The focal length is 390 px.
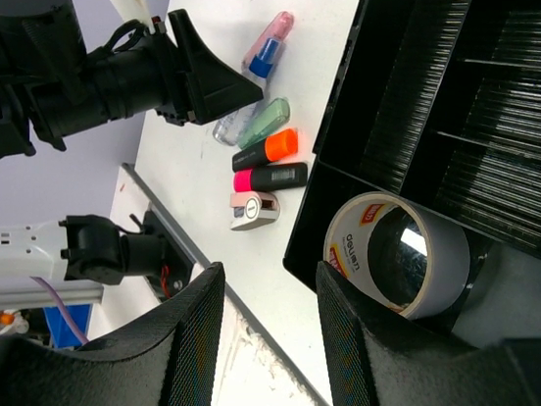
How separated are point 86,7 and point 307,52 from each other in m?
0.486

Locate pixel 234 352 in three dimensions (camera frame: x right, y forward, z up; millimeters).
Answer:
(-41, 434, -170)

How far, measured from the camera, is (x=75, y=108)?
33.1cm

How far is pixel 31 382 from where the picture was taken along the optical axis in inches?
1.42

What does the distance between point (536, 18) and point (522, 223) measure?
0.384 ft

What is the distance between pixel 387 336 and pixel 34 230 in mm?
508

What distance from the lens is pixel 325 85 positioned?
358mm

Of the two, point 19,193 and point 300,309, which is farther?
point 19,193

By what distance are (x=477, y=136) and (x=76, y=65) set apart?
0.980 feet

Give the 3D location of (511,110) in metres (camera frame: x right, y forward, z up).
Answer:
(0.142, 0.225, 0.055)

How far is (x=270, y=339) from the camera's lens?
15.67 inches

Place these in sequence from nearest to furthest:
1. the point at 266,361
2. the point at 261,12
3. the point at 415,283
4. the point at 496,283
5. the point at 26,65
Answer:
the point at 496,283, the point at 415,283, the point at 26,65, the point at 266,361, the point at 261,12

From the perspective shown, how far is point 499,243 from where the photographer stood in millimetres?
226

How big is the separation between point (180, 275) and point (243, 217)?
0.185 m

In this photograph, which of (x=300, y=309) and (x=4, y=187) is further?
(x=4, y=187)

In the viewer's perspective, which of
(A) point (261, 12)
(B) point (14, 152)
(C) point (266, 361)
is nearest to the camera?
(B) point (14, 152)

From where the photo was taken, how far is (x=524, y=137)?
218 mm

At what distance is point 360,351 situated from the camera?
0.246ft

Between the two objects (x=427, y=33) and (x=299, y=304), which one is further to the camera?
(x=299, y=304)

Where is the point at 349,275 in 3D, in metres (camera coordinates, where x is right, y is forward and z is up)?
(0.058, 0.283, -0.053)

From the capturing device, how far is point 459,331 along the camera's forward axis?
0.240 metres

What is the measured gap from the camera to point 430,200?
254 mm

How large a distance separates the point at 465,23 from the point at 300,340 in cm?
28.4
